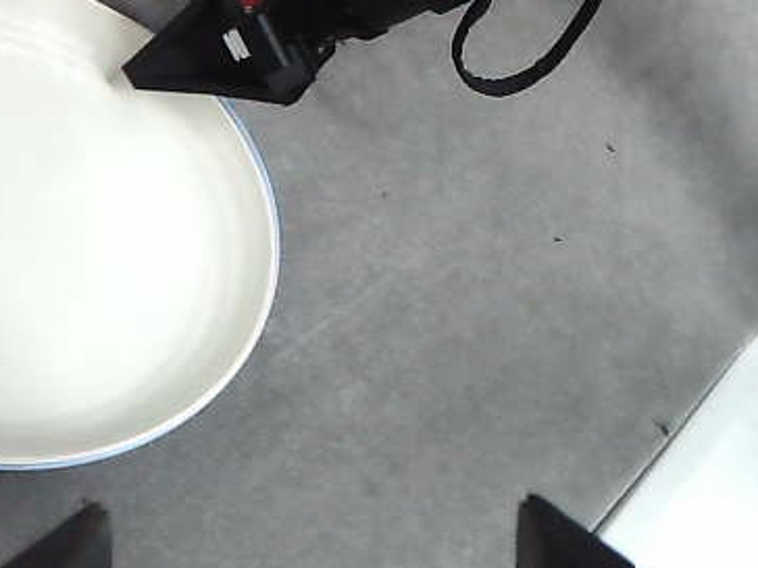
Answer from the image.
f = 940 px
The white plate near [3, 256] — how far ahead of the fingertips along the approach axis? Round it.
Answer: 23 cm
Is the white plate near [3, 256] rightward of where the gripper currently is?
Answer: No
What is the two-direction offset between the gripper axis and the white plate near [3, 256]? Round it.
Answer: 12 cm left / 4 cm down
